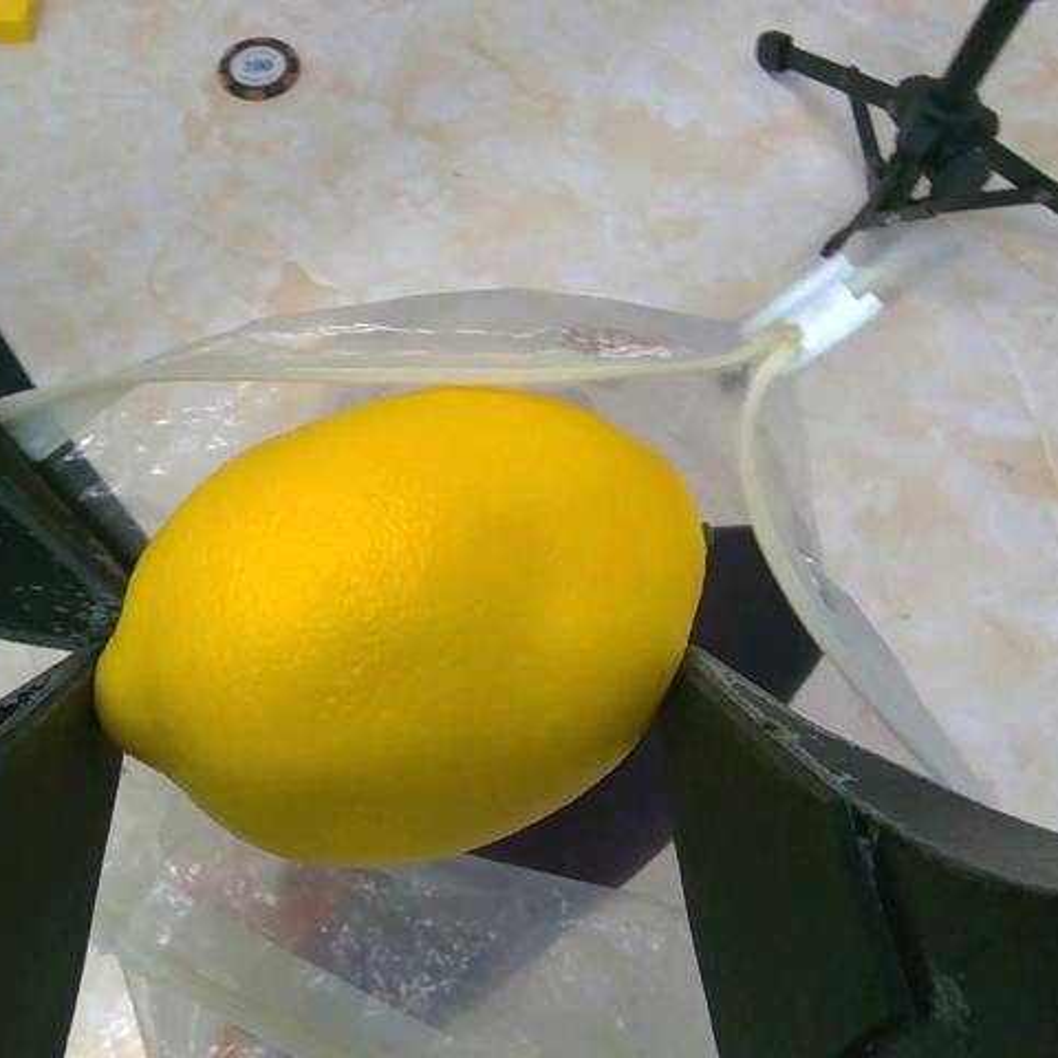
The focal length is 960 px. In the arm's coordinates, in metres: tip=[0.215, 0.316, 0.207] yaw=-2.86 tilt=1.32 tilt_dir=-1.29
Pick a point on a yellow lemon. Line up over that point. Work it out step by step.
Yellow lemon: pixel (402, 618)
Spot straight below the gripper: (396, 666)
Offset right in the image ≈ 0.001 m
Offset up in the image ≈ -0.006 m, after correcting for the viewing angle (in raw pixels, the point is above the landing spot)
Image right, in the arm's axes = (cos(yaw), sin(yaw)) = (cos(-2.86), sin(-2.86)) = (-0.961, -0.278)
Image up, in the arm's axes = (-sin(yaw), cos(yaw)) = (0.278, -0.961)
Move = offset right * image right + offset up * image up = 0.001 * (-0.961, -0.278) + (-0.006) * (0.278, -0.961) = (-0.003, 0.005) m
New position = tip + move = (0.215, 0.316) + (-0.003, 0.005) = (0.212, 0.321) m
Length of the move = sqrt((-0.003)^2 + 0.005^2) = 0.006 m
Already lined up (within 0.02 m)? 0.006 < 0.02, so yes
